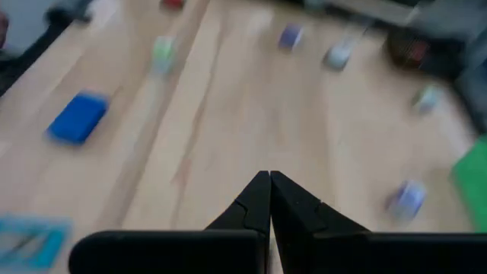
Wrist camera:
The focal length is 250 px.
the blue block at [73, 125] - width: 4.0 cm
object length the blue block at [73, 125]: 6.6 cm
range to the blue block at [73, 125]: 26.9 cm
